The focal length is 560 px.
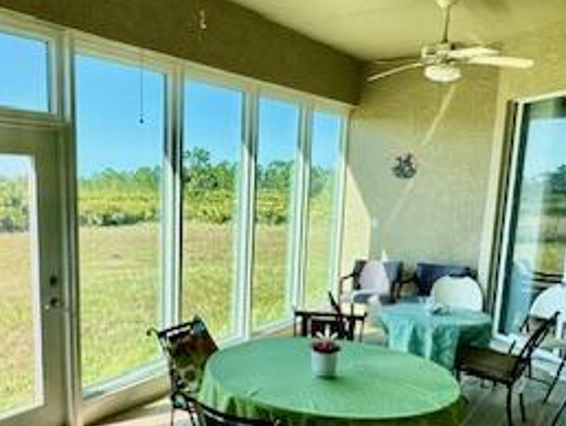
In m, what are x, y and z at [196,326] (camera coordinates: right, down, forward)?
(-0.54, 0.69, 3.33)

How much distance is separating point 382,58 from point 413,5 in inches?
75.7

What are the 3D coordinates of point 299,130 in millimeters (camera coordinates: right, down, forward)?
(80, -820, 6268)

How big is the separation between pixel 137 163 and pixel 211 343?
1.51 metres

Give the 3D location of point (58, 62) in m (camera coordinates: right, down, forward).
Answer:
(-1.36, -0.89, 3.26)

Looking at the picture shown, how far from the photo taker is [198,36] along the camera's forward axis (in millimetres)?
4390

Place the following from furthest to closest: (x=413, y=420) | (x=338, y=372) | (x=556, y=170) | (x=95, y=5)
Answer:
(x=556, y=170)
(x=95, y=5)
(x=338, y=372)
(x=413, y=420)

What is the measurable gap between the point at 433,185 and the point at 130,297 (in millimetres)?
3957

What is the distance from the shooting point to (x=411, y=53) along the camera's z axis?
268 inches

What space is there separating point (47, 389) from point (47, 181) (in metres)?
1.32

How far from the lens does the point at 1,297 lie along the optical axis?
296 centimetres

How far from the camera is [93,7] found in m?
3.42

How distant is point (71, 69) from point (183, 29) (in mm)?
1121

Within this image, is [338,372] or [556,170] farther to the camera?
[556,170]

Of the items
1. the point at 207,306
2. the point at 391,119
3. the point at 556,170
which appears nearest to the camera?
the point at 207,306

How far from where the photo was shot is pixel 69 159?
10.9 ft

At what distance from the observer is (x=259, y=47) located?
205 inches

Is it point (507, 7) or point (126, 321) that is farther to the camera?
point (507, 7)

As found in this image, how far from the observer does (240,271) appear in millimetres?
5367

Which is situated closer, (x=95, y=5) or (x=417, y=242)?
(x=95, y=5)

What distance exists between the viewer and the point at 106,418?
3644 millimetres

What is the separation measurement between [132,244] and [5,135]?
1.34 m

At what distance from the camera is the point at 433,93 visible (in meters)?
6.85
